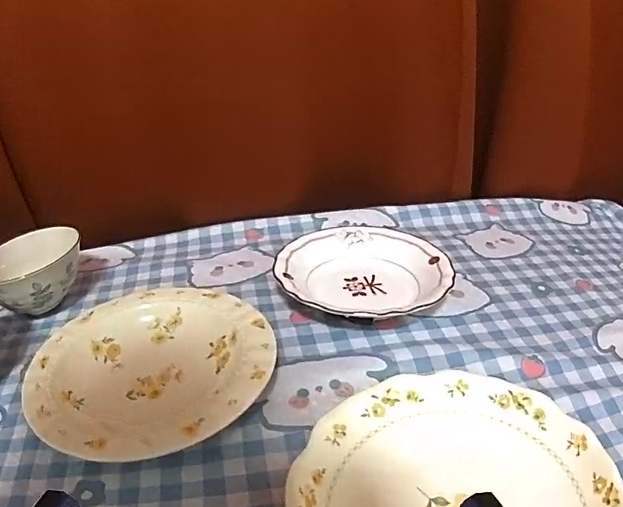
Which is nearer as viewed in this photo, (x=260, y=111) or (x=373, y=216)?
(x=260, y=111)

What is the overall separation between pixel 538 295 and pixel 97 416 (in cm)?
45.4

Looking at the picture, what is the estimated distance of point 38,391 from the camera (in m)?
0.32

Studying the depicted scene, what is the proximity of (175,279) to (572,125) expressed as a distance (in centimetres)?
63.2

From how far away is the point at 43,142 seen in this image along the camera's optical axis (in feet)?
1.72

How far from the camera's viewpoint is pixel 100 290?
1.688 ft

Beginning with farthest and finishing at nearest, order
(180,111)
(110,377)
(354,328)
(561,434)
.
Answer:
(180,111) > (354,328) > (110,377) > (561,434)

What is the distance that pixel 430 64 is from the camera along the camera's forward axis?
58.1cm

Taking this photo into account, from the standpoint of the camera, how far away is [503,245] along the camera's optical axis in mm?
595

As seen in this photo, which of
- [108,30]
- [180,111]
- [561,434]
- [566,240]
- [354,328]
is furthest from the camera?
[566,240]

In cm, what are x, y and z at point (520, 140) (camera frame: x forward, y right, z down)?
(66.6, 31.2, -18.2)

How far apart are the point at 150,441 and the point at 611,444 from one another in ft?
1.13

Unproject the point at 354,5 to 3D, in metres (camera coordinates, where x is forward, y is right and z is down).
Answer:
(0.533, 0.057, -0.307)

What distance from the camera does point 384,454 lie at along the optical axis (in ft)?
0.95

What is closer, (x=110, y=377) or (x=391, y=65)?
(x=110, y=377)

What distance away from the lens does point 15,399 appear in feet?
1.16

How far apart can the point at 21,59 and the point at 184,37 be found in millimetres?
194

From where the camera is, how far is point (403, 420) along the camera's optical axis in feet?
1.01

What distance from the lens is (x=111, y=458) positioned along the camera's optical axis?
0.859 ft

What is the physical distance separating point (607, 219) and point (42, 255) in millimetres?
821

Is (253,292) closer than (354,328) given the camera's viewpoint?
No

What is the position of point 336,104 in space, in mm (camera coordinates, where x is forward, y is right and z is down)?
(597, 34, -193)

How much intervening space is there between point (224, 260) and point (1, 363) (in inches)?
10.91
